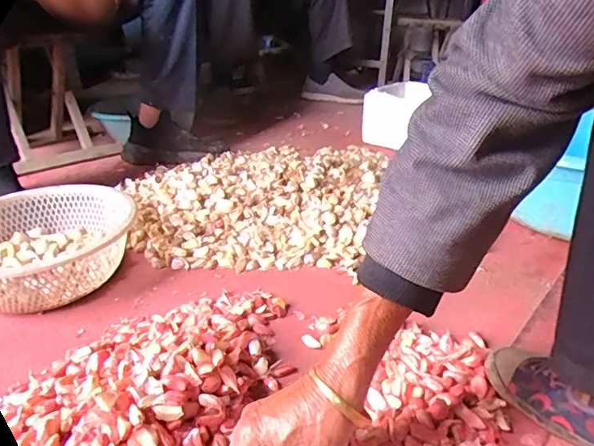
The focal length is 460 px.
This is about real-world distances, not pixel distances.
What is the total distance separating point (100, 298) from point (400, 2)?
59.99 inches

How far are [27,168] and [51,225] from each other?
0.45 metres

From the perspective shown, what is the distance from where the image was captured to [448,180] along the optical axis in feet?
1.01

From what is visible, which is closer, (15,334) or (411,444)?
(411,444)

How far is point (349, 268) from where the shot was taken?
2.252 ft

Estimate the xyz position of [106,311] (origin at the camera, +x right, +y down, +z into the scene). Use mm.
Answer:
(-265, 123, 636)

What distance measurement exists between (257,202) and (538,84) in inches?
24.59

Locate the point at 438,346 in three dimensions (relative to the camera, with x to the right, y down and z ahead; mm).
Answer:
(161, 141, 532)

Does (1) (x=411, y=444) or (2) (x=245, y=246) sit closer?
(1) (x=411, y=444)

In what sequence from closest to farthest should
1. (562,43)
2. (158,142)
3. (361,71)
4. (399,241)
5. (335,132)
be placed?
(562,43), (399,241), (158,142), (335,132), (361,71)

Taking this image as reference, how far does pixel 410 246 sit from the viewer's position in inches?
12.26

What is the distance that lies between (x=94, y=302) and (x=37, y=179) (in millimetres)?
641

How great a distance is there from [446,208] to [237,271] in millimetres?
462

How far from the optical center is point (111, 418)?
0.38 m

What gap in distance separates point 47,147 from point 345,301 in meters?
1.09

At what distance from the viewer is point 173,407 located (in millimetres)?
386

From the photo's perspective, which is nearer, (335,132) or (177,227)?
(177,227)

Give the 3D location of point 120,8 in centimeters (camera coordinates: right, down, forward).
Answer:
(-43.2, -52.4, 111.7)

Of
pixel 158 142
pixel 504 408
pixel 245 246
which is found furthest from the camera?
pixel 158 142

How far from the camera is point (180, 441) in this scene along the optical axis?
15.10 inches

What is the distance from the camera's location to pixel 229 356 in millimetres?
472

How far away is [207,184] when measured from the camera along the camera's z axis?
2.863 ft

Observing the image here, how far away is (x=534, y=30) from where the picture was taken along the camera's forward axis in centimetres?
24.4
